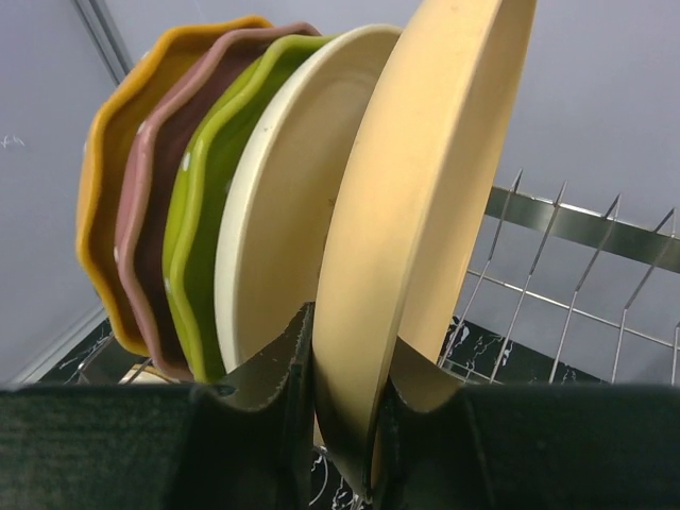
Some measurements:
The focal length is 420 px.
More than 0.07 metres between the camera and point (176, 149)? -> Yep.
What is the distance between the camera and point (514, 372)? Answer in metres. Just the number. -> 0.579
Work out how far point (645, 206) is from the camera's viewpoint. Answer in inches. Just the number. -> 14.3
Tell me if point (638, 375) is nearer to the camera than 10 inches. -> Nope.
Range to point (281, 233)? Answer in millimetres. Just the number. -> 143
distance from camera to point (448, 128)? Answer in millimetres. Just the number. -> 75
